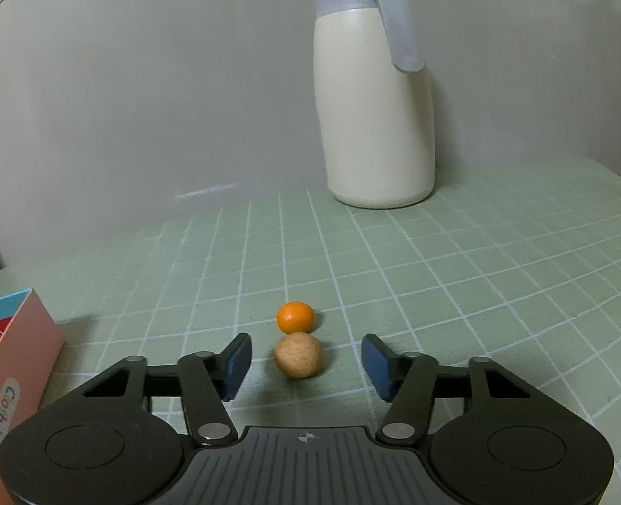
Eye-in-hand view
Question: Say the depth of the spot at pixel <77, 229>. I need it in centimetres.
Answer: 45.1 cm

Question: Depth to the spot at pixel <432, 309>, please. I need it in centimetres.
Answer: 20.1 cm

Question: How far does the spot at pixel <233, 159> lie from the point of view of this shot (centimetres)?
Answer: 42.6 cm

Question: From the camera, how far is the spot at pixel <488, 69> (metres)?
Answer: 0.375 m

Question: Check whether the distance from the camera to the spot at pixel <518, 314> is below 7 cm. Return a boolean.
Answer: false

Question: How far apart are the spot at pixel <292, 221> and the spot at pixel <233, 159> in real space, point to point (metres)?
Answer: 0.154 m

